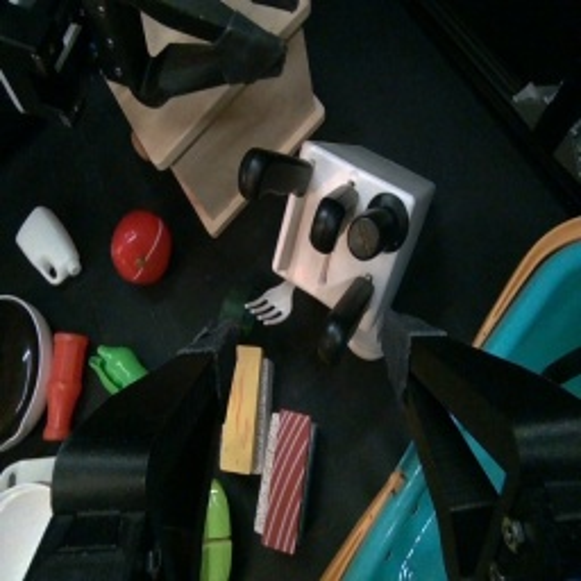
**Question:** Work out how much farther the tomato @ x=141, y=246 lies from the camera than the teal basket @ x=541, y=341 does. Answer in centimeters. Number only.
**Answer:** 8.3

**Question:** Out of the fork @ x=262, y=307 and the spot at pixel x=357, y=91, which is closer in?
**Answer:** fork @ x=262, y=307

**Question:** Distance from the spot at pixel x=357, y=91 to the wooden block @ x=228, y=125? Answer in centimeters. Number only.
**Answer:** 14.3

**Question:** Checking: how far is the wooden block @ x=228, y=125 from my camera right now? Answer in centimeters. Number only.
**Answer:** 28.2

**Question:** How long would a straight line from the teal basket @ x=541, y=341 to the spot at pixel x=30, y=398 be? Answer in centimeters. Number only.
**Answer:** 41.7

